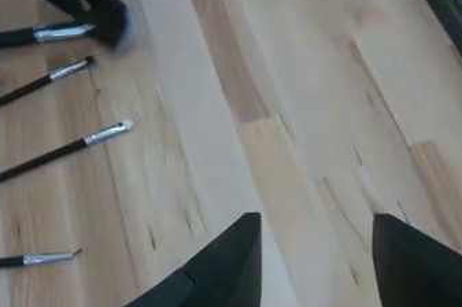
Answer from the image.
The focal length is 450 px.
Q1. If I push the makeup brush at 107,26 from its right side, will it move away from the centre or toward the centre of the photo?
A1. away from the centre

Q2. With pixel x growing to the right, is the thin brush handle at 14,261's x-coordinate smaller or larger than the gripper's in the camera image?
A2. smaller

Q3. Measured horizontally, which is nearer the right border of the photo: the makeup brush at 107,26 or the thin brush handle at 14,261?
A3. the makeup brush

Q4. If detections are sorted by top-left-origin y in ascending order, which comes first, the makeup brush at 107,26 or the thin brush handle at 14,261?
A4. the makeup brush

